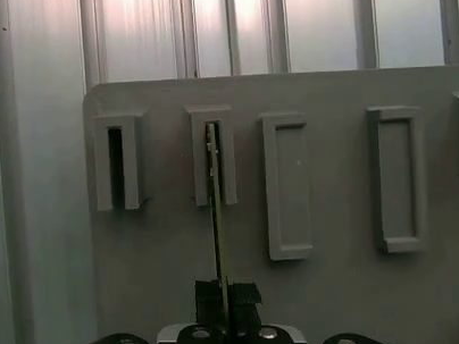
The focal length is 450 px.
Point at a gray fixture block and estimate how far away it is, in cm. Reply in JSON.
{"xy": [395, 126], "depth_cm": 18.1}
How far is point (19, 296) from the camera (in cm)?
19.4
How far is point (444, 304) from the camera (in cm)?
19.1
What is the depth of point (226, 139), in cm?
16.7
